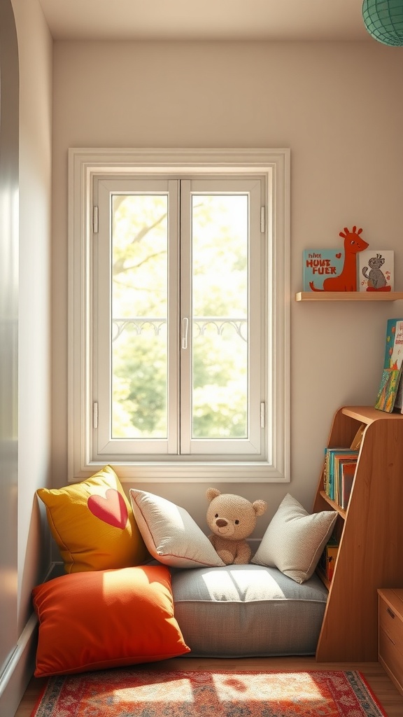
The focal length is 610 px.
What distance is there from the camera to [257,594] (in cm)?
238

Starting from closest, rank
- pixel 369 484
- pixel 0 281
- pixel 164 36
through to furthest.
pixel 0 281, pixel 369 484, pixel 164 36

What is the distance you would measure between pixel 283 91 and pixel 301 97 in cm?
9

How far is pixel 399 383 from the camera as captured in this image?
2.51 metres

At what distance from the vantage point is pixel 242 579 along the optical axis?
247 cm

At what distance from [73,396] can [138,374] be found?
335 mm

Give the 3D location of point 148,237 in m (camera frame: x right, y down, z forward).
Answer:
(-0.26, -0.58, 2.97)

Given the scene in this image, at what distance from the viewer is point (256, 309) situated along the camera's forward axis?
9.71ft

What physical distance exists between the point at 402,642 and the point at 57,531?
1.36m

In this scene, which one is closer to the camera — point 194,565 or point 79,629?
point 79,629

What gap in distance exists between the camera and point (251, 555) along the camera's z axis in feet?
9.14

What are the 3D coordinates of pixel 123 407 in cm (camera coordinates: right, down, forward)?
(-38, 24, 298)

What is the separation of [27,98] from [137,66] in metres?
0.72

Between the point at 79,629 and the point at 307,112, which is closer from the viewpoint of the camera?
the point at 79,629

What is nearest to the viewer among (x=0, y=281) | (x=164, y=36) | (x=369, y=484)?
(x=0, y=281)

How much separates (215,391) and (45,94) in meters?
1.55

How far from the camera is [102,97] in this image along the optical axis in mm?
2842

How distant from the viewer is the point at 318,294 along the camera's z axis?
107 inches

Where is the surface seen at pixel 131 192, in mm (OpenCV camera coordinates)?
(-335, -796, 2949)

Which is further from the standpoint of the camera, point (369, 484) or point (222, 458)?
point (222, 458)

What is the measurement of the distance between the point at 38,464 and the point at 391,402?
148 cm

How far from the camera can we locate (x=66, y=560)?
99.5 inches

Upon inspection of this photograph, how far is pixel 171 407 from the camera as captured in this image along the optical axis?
295 cm
